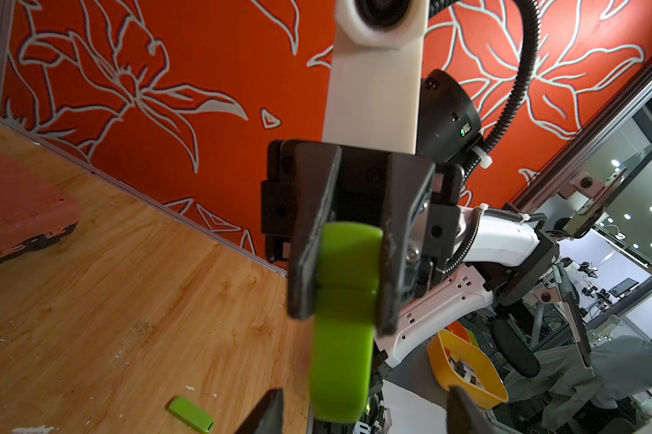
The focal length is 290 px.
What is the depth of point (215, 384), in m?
0.410
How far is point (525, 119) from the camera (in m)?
0.618
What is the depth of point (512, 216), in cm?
40.1
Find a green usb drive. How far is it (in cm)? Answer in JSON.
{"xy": [183, 408], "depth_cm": 36.0}
